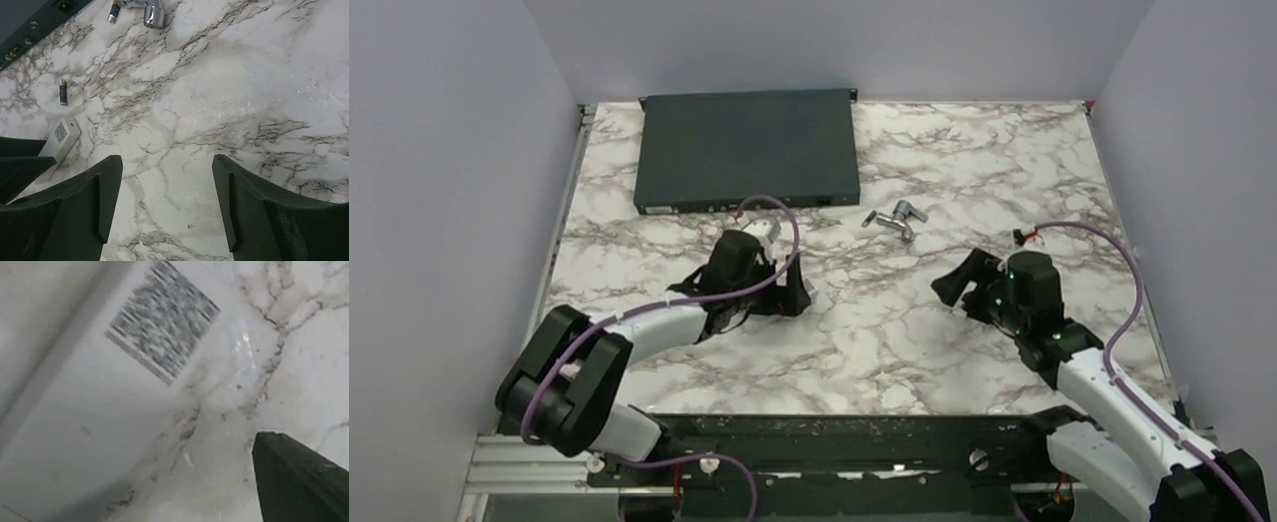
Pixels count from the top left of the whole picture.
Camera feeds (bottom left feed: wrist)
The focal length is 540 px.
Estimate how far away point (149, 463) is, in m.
0.180
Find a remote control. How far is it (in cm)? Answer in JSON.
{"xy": [66, 513], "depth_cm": 14.9}
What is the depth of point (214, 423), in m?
0.189
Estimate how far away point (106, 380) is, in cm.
14.9
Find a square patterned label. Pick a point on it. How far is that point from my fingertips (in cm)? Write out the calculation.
Where the fingertips would meet: pixel (108, 448), depth ≈ 14.9 cm
Square patterned label: pixel (164, 315), depth ≈ 15.3 cm
Forward = object depth - fingertip depth = 15.3 - 14.9 = 0.4 cm
Right of the fingertips ≈ 1.6 cm
Down from the fingertips ≈ -3.7 cm
Total distance = √(forward² + right² + down²) = √(0.4² + 1.6² + (-3.7)²) = 4.1 cm
